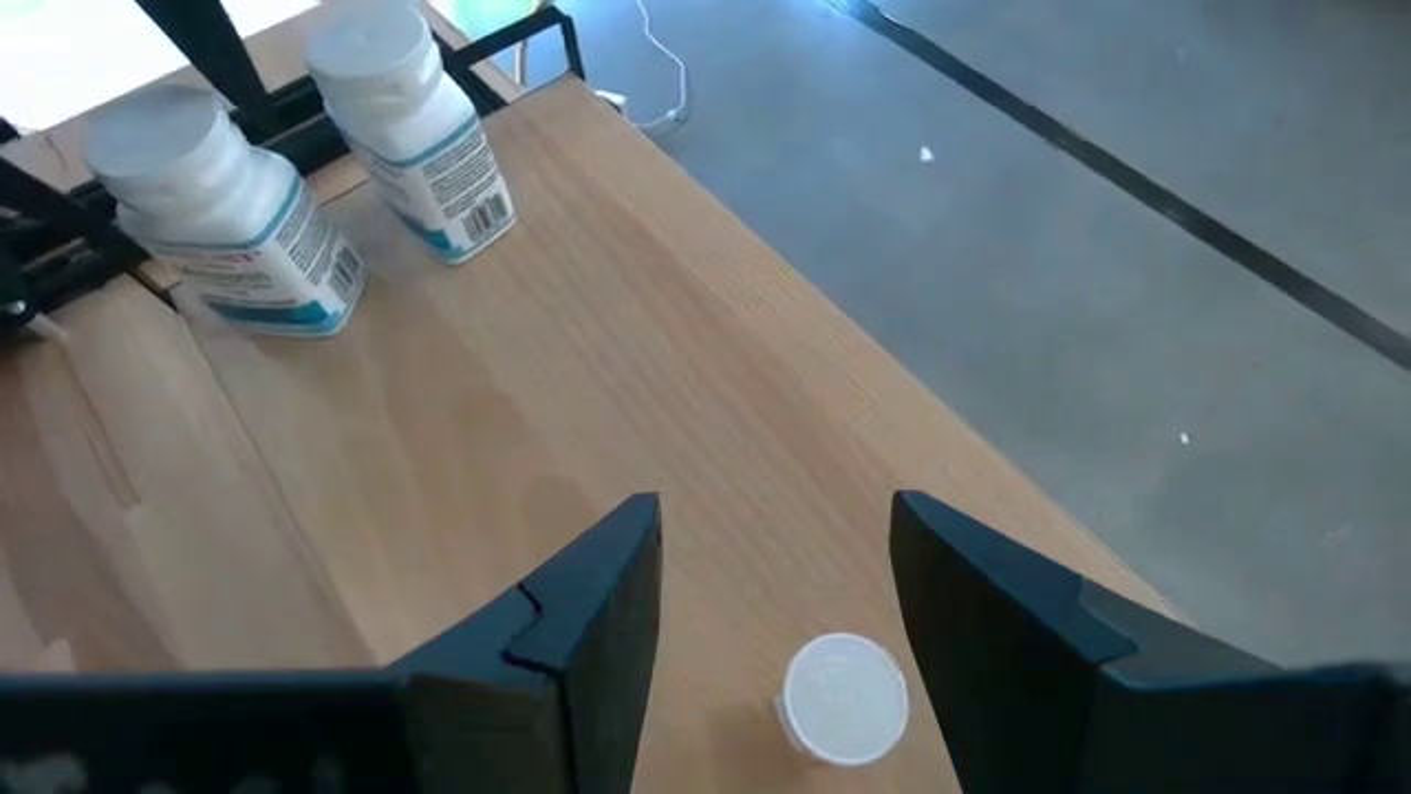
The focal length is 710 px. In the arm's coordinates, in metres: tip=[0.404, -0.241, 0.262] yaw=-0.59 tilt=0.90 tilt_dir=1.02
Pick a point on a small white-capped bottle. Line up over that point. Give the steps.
Small white-capped bottle: at (843, 700)
Where the gripper would land: (774, 669)
Offset right in the image ~ 0.013 m
Offset up in the image ~ -0.018 m
Image right, in the arm's axes = (cos(yaw), sin(yaw)) = (cos(-0.59), sin(-0.59)) = (0.831, -0.556)
Image up, in the arm's axes = (-sin(yaw), cos(yaw)) = (0.556, 0.831)
Move = offset right * image right + offset up * image up = 0.013 * (0.831, -0.556) + (-0.018) * (0.556, 0.831) = (0.001, -0.022) m
New position = tip + move = (0.404, -0.241) + (0.001, -0.022) = (0.405, -0.263) m
Distance to move = sqrt(0.001**2 + (-0.022)**2) = 0.022 m
Lined up before the move (within 0.02 m)? 0.022 >= 0.02, so no
